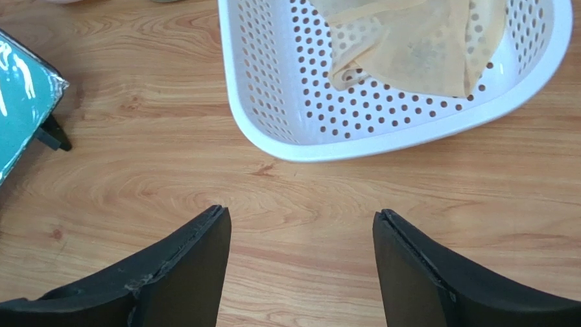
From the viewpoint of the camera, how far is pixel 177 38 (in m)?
0.49

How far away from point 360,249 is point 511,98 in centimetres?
16.6

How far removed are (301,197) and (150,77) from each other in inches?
9.53

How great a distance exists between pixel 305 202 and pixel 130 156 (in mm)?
216

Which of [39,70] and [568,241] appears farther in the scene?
[39,70]

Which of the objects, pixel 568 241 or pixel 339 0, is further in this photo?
pixel 339 0

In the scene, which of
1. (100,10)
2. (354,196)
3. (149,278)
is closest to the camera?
(149,278)

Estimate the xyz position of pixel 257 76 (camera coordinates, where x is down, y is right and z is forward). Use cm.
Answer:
(-7.4, -2.8, 36.3)

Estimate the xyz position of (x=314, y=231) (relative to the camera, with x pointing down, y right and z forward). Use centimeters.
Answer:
(6.0, 2.1, 36.6)

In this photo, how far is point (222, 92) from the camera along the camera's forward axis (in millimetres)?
444

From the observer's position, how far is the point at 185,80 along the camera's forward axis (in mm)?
468

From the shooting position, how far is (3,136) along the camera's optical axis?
18.94 inches

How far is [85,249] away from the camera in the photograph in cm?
45.7

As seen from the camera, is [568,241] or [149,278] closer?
[149,278]

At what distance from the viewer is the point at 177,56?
481mm

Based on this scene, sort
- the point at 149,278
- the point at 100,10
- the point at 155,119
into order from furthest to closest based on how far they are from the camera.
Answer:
the point at 100,10, the point at 155,119, the point at 149,278

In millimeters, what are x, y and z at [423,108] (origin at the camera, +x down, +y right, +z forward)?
(-47, 114, 354)

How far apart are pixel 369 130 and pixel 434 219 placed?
94 millimetres

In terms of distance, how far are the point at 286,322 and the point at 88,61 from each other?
1.343 ft

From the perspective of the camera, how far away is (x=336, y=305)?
0.34 meters

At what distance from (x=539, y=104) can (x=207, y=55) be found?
0.33 meters

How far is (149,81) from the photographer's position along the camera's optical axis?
488 mm

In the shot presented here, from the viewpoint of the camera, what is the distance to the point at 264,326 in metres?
0.36
